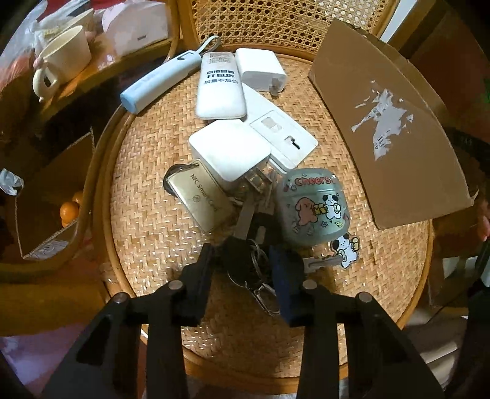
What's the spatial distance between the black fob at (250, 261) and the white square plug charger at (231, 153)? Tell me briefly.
About 7.7cm, straight-line.
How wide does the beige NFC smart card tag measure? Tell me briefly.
Somewhere near 2.9cm.
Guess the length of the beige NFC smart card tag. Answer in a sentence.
It's 5.0cm long.
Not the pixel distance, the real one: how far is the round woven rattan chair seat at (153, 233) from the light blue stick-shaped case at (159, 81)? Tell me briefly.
~16.1cm
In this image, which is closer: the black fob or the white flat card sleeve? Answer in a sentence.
The black fob is nearer.
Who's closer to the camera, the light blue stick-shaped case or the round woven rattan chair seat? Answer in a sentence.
It looks like the round woven rattan chair seat is nearer.
